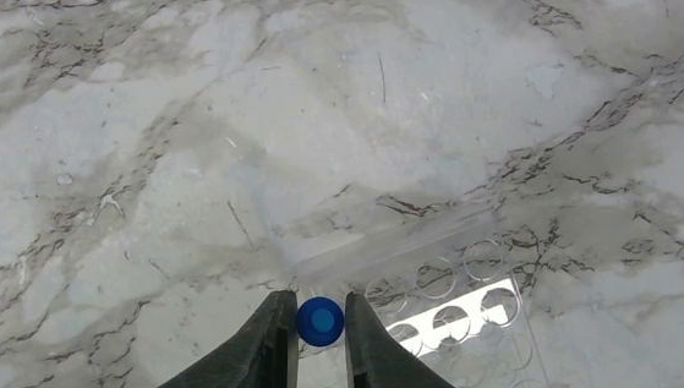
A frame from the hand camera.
Depth of the spot at pixel <643, 20> from the viewer, in centimeters? Tell me briefly.

I'd estimate 22.9 cm.

Please tell me the depth of the spot at pixel <277, 22> as seen from the camera. (in centimeters) Tell me briefly.

Roughly 21.9 cm.

What's the distance between the spot at pixel <156, 371> and the spot at pixel <458, 246>, in centimeters? Tell me briefly.

About 13.8 cm apart.

What distance separates the spot at pixel <458, 246> from the camera, in centimeters? Tell me briefly.

The camera is 22.5 cm from the spot at pixel <458, 246>.

